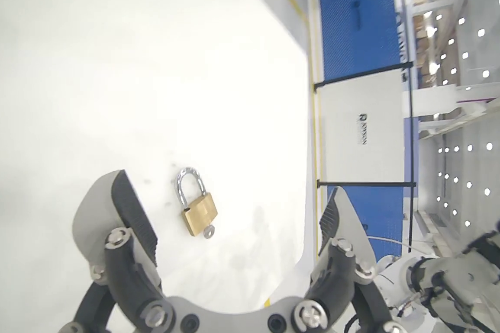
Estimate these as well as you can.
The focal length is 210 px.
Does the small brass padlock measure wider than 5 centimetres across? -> No
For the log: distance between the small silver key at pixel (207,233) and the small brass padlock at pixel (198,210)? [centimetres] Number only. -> 4.6
